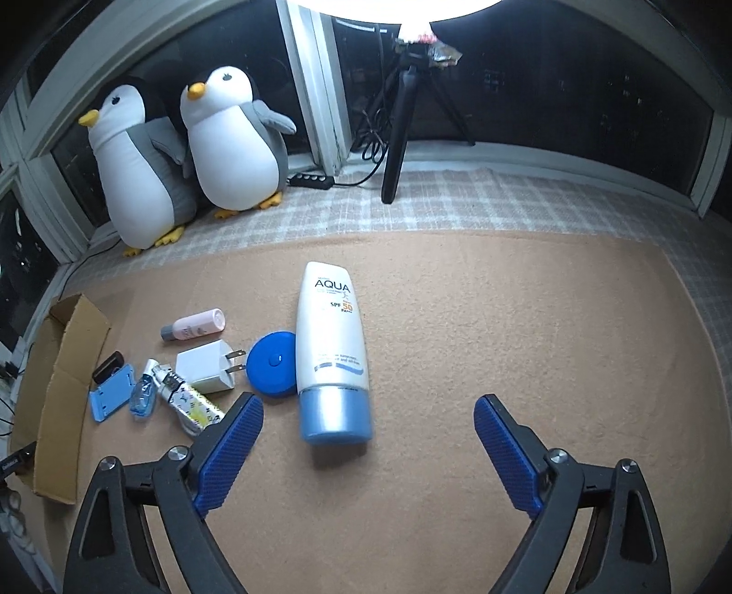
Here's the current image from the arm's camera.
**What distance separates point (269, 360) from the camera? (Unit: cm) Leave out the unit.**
19.3

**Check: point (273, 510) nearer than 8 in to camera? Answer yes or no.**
Yes

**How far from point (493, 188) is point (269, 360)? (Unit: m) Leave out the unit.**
0.328

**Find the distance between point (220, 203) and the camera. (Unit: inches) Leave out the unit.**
12.8

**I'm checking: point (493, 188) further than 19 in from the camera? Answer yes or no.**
No

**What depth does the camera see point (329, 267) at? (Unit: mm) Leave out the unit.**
226

